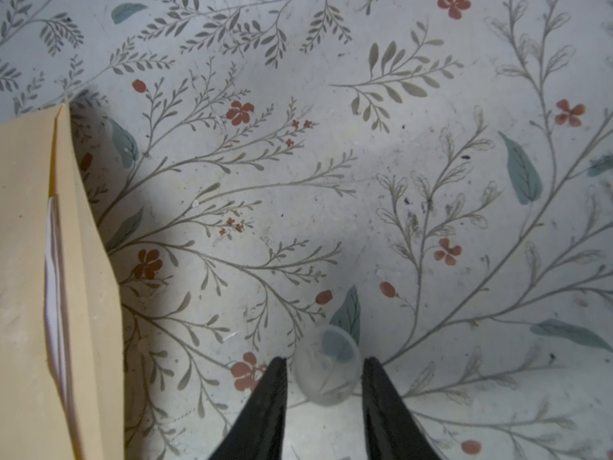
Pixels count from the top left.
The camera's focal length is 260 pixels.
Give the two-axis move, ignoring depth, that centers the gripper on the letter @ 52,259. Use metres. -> left 0.147 m, up 0.009 m
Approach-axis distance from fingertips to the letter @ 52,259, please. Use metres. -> approx. 0.057 m
